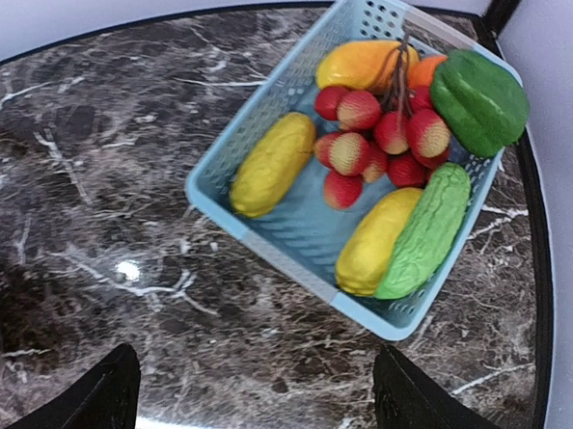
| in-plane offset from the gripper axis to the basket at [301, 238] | 4 cm to the right / 8 cm down. |
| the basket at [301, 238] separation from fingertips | 23 cm. |
